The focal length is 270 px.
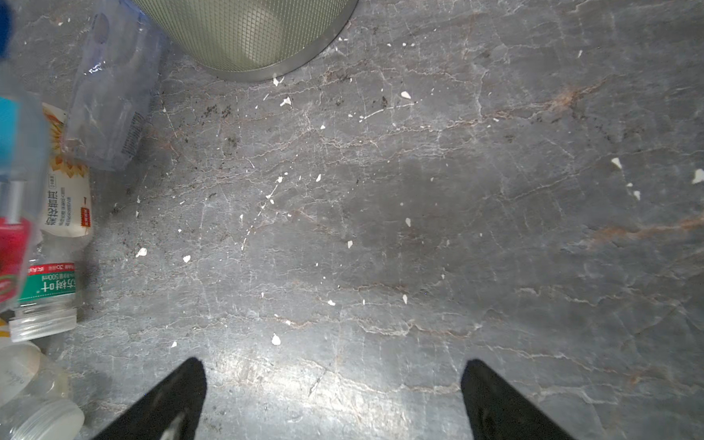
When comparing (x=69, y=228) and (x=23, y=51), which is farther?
(x=23, y=51)

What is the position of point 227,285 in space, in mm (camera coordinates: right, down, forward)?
(-112, 55, 231)

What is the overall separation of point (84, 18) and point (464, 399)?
525 mm

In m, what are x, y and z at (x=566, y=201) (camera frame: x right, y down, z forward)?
(0.156, -0.012, 0.205)

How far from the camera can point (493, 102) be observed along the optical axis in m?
0.22

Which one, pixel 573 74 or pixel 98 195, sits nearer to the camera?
pixel 573 74

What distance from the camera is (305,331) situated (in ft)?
0.71

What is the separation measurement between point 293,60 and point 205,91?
0.10 m

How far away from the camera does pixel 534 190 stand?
0.687 feet

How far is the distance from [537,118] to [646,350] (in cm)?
16.3

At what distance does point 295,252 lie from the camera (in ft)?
0.74

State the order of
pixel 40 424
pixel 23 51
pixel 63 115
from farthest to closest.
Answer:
1. pixel 23 51
2. pixel 63 115
3. pixel 40 424

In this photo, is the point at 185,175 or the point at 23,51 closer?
the point at 185,175

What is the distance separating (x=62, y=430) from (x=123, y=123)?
9.80 inches

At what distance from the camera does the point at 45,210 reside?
216mm

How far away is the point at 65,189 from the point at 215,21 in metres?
0.21

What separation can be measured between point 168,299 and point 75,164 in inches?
6.63

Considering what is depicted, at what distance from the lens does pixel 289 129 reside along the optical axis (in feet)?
0.81

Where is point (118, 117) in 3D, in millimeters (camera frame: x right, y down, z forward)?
(-217, -89, 232)

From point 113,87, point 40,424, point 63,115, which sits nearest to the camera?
point 40,424

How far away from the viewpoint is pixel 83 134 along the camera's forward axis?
0.717 feet

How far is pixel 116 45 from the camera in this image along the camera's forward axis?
0.762ft

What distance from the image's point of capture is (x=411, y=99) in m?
0.23
